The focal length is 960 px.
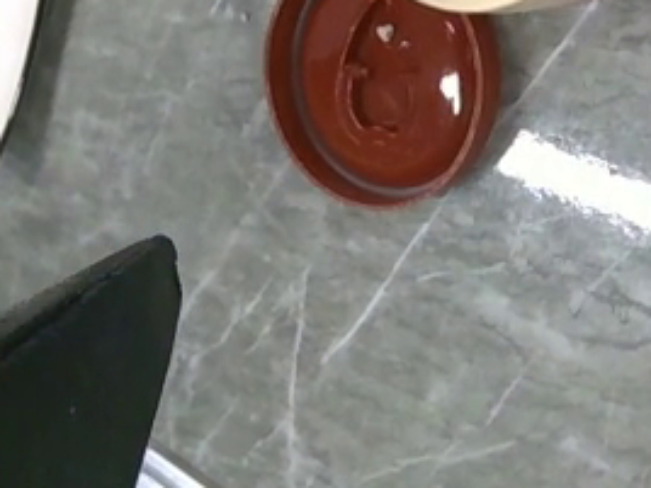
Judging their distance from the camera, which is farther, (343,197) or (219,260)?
(219,260)

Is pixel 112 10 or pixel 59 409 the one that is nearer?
pixel 59 409

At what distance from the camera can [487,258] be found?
1.355ft

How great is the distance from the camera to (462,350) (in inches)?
16.99

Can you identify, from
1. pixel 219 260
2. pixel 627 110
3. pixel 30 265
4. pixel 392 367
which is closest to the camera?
pixel 627 110

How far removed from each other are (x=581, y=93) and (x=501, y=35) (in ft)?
0.141

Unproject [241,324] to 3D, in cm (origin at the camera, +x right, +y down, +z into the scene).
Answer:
(-4.2, 4.1, 51.6)

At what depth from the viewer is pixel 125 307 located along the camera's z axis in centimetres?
13.4

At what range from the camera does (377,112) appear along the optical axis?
1.402ft

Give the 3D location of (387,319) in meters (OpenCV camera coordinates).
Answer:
(0.030, 0.035, 0.455)

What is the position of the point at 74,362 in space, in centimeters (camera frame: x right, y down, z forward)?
(-2.9, 1.4, 11.9)

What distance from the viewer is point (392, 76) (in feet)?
1.370

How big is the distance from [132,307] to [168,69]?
1.282ft

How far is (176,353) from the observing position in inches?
21.78

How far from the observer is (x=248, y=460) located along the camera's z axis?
0.535m

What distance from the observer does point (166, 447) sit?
57.6 centimetres

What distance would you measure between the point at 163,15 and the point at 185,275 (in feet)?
0.457

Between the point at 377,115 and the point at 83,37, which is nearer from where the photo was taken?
the point at 377,115

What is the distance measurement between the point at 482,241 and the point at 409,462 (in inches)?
4.71

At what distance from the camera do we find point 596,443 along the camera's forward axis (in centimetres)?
39.9

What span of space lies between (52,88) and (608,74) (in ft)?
1.129

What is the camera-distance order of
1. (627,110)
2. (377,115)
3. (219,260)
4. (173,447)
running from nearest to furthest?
(627,110), (377,115), (219,260), (173,447)

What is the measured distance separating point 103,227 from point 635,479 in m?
0.328
